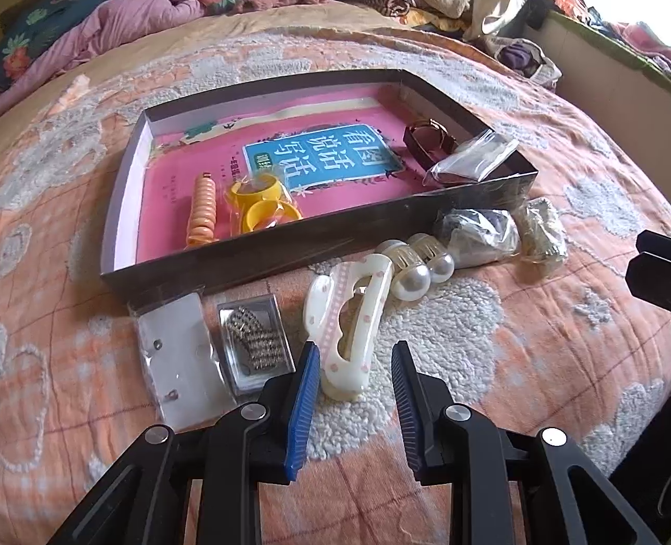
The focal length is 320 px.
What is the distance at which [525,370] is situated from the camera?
0.155 metres

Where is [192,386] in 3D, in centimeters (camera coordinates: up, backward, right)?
(-5.5, -13.9, -7.0)

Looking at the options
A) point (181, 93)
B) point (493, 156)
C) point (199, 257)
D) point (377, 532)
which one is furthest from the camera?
point (181, 93)

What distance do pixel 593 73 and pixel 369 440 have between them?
1.888m

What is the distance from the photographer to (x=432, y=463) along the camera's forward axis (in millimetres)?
64

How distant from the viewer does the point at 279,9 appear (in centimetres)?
94.1

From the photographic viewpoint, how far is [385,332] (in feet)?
0.571

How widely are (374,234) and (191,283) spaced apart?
0.358 ft

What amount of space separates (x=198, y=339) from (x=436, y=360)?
0.408 feet

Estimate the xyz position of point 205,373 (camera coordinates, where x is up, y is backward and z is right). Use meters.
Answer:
(-0.049, -0.142, -0.064)

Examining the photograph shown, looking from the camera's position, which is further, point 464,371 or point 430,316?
point 430,316

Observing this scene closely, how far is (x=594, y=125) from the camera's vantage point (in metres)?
0.365

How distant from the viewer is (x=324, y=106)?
1.053ft

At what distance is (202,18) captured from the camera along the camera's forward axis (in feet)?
3.157

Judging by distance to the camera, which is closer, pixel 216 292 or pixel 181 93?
pixel 216 292

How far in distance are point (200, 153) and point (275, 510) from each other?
0.280 m

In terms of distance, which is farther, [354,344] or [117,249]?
[117,249]

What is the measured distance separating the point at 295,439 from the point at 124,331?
0.465 ft

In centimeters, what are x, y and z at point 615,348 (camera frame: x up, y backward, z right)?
(-5.3, -15.7, 19.5)

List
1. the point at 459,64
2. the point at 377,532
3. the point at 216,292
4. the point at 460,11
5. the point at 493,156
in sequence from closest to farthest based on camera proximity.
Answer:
the point at 377,532, the point at 216,292, the point at 493,156, the point at 459,64, the point at 460,11

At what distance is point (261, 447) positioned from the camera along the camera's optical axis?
0.068 meters

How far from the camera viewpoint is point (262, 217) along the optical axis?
19.7cm

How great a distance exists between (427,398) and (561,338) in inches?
5.62
